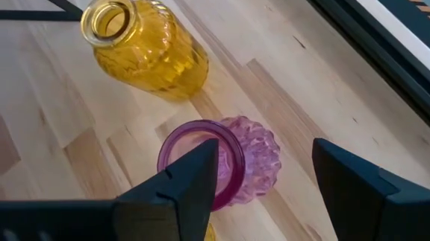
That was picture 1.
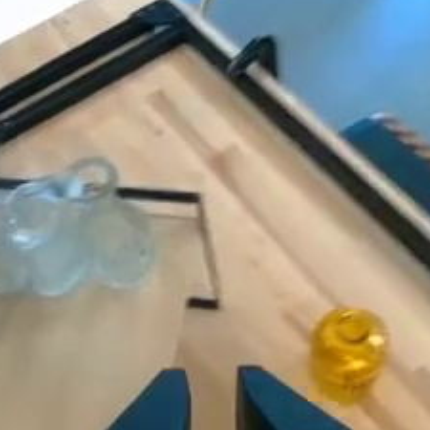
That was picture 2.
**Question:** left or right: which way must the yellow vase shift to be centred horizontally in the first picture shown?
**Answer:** Right

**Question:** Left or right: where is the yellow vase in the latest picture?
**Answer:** Right

